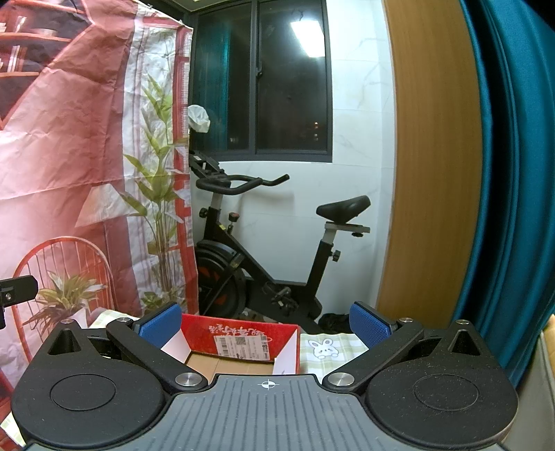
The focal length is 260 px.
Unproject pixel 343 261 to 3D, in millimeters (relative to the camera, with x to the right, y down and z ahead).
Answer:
(440, 106, 1433)

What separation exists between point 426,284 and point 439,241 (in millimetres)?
149

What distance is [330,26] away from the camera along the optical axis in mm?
1074

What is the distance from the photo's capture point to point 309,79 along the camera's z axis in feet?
4.372

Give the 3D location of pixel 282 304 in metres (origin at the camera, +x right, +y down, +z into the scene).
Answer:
(0.069, 0.264, 1.088)

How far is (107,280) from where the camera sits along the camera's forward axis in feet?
2.595

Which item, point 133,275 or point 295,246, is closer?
point 133,275

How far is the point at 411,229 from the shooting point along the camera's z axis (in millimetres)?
709

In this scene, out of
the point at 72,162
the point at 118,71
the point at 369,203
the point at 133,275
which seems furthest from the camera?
the point at 369,203

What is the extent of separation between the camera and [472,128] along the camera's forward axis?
0.541 meters

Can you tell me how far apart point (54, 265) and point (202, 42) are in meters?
1.880

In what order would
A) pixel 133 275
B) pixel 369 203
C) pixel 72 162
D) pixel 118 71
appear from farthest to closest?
pixel 369 203 → pixel 133 275 → pixel 118 71 → pixel 72 162

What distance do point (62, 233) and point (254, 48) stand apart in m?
1.581

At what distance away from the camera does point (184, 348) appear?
23.64 inches

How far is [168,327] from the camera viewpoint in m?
0.109

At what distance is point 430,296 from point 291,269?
90.3 centimetres

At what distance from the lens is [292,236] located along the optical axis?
1.494m

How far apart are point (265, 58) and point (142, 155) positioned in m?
1.114

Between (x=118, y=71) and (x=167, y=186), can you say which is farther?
(x=167, y=186)

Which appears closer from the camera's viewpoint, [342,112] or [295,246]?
[342,112]

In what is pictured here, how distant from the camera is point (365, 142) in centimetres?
122.8

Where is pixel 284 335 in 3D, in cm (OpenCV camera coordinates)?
(4.4, 21.6, 57.4)

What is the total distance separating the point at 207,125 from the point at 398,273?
1.428 metres
